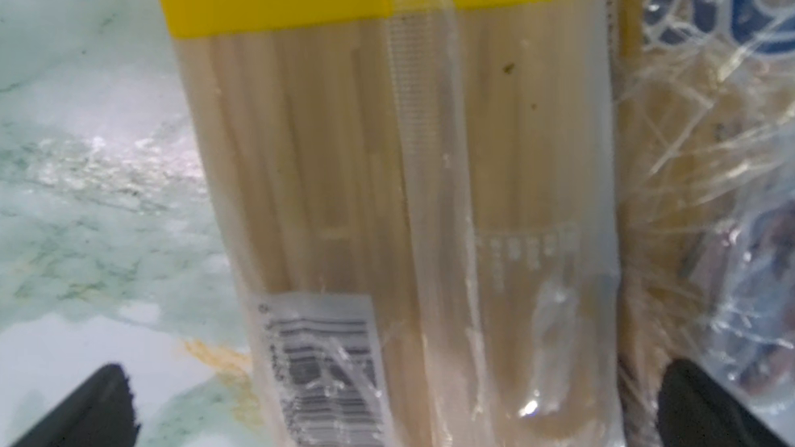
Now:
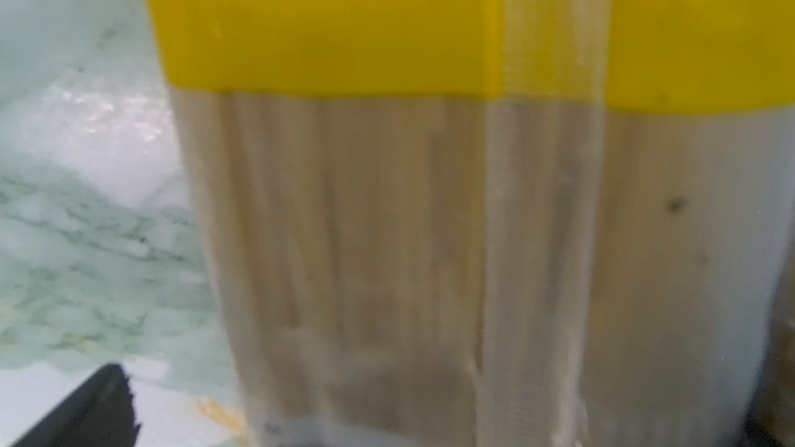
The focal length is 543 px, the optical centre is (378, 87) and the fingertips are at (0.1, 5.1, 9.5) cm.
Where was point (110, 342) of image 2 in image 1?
[109, 289]
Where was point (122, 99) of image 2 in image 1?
[117, 73]
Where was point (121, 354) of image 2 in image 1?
[119, 301]
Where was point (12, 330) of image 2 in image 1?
[27, 284]
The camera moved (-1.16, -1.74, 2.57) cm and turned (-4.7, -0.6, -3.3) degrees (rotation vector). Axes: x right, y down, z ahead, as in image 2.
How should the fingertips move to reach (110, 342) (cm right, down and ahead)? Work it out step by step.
Match in image 1: (109, 289)
Lens distortion: small
With the camera's turn undone = (109, 289) rotated by (4.7, 0.6, 3.3) degrees = (113, 224)
Parallax in y = 224 - 342 = -118 px
Pixels from centre = 224 - 87 = 137 px
Depth = (focal length × move down - pixels from centre × move ahead) / parallax = (543 × (-1.74) - 137 × 2.57) / (-118) = (-944.82 - 352.09) / (-118) = -1296.91 / (-118) = 11.0 cm
Right of the camera ≈ -5.5 cm
Down from the camera ≈ 4.9 cm
Offset = (right, down, depth) - fingertips = (-5.5, 4.9, 11.0) - (0.1, 5.1, 9.5) = (-5.6, -0.2, 1.5) cm
Between the fingers? no
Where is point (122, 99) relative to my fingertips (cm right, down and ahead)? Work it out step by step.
Match in image 1: (117, 73)
Lens distortion: small
With the camera's turn undone = (117, 73) rotated by (4.7, 0.6, 3.3) degrees = (125, 14)
Parallax in y = 14 - 99 = -85 px
Pixels from centre = 14 - 87 = -73 px
Depth = (focal length × move down - pixels from centre × move ahead) / parallax = (543 × (-1.74) - (-73) × 2.57) / (-85) = (-944.82 - (-187.61)) / (-85) = -757.21 / (-85) = 8.9 cm
Right of the camera = (x - centre x) × depth / focal length = (122 - 378) × 8.9 / 543 = -4.2 cm
Down from the camera = (y - centre y) × depth / focal length = (99 - 87) × 8.9 / 543 = 0.2 cm
Offset = (right, down, depth) - fingertips = (-4.2, 0.2, 8.9) - (0.1, 5.1, 9.5) = (-4.3, -4.9, -0.6) cm
Between the fingers? no
